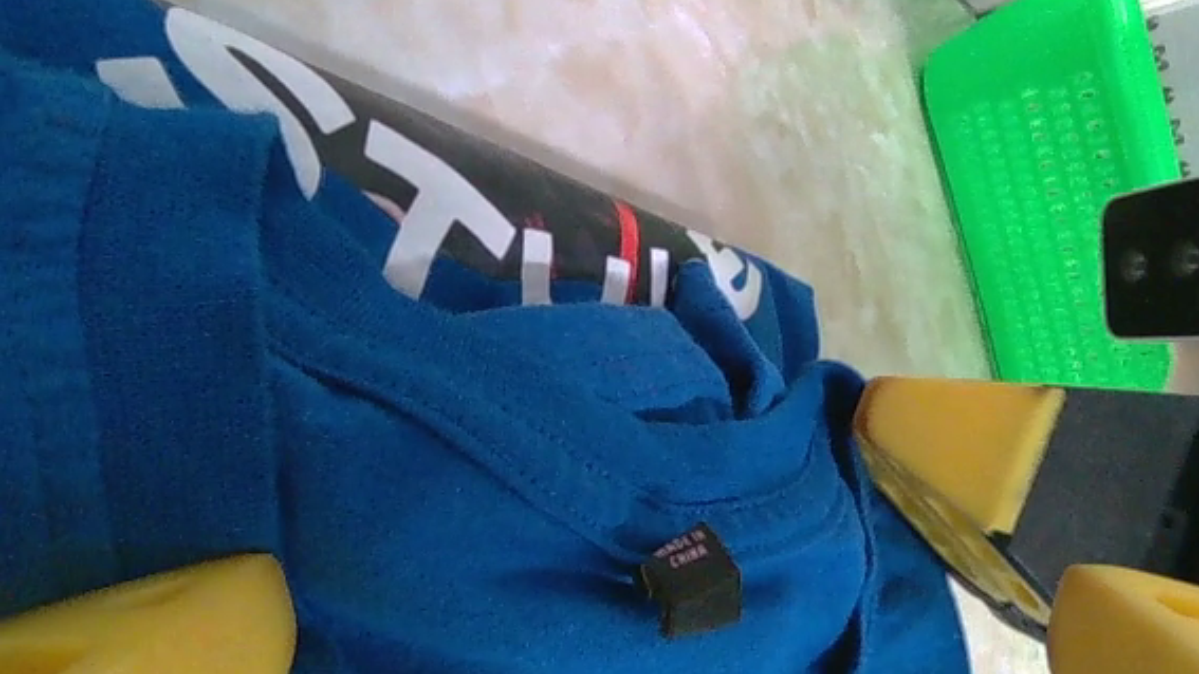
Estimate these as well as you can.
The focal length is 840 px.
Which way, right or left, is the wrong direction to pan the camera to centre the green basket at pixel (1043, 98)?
left

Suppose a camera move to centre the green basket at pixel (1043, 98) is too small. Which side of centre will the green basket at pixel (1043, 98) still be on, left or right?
right

